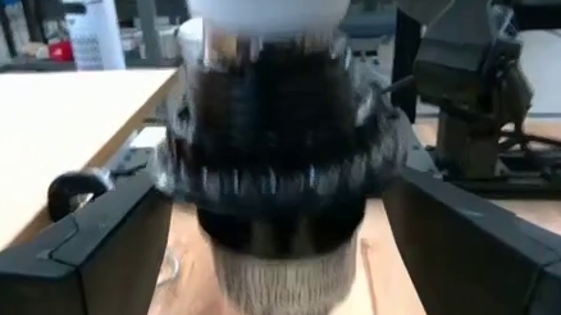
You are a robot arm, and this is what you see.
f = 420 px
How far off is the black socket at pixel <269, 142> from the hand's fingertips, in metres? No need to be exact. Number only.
0.03
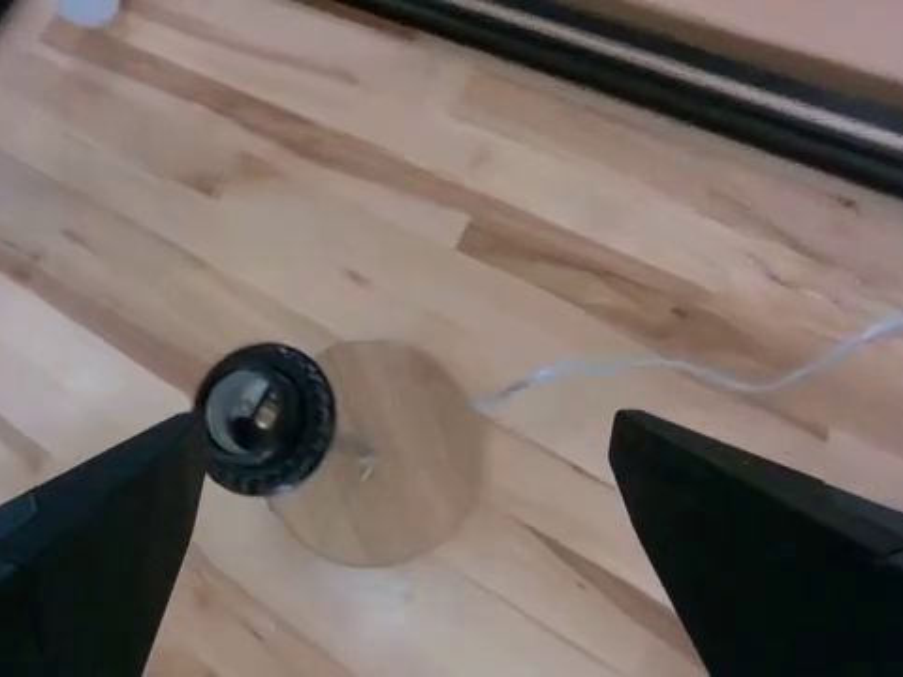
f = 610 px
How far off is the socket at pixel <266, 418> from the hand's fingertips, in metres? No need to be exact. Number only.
0.11
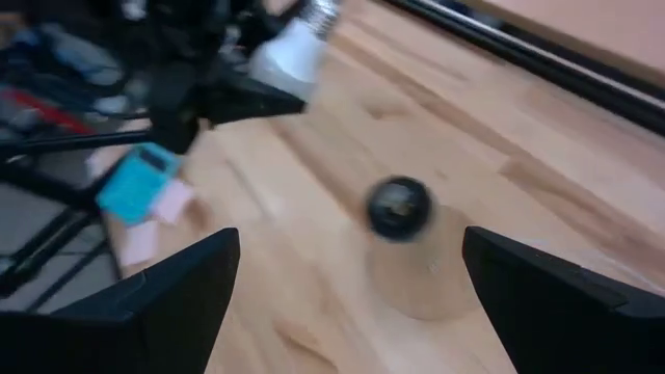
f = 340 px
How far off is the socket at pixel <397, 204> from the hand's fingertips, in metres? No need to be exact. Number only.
0.16
